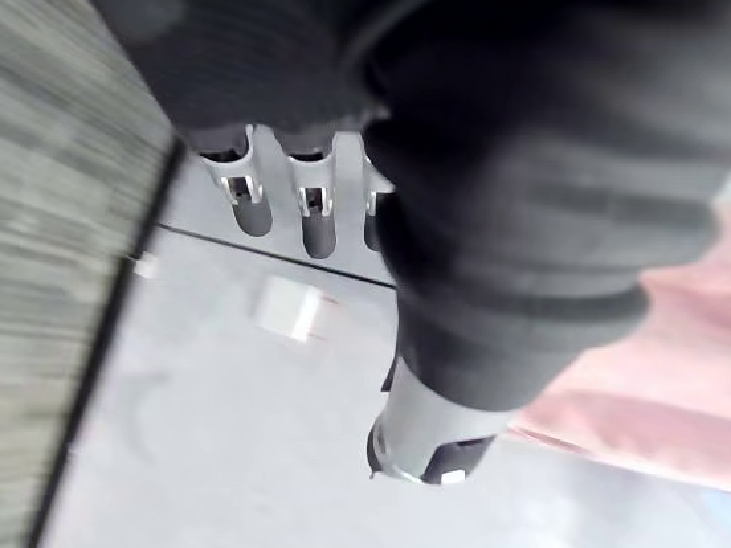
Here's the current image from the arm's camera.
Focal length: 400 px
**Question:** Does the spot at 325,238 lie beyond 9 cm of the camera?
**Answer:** Yes

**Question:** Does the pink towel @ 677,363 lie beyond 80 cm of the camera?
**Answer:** No

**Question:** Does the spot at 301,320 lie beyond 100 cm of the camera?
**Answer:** No

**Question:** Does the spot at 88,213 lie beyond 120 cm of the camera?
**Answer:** No

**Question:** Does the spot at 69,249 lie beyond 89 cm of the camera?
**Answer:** No

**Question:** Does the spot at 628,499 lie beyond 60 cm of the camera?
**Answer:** No

